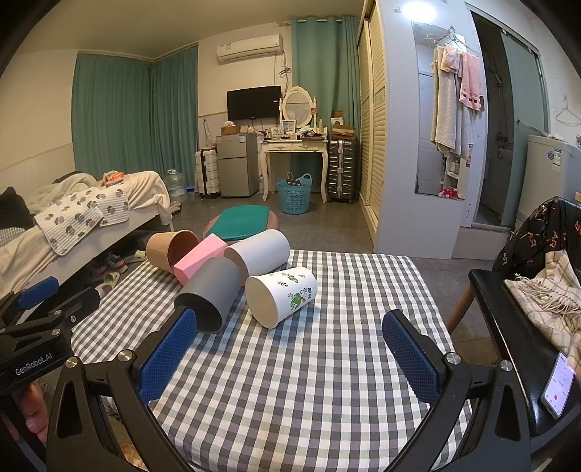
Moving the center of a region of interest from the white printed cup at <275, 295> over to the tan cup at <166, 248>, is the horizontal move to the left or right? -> left
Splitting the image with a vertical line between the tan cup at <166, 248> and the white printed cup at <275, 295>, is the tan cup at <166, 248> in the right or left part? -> left
